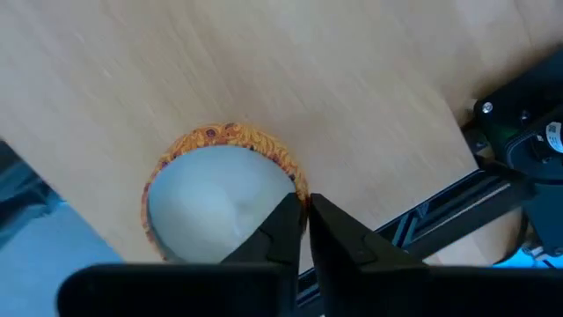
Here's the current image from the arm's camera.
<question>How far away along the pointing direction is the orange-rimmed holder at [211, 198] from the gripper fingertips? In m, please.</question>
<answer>0.013 m in the pointing direction.</answer>
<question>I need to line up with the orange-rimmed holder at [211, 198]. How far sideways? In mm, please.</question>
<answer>Roughly 40 mm left.</answer>
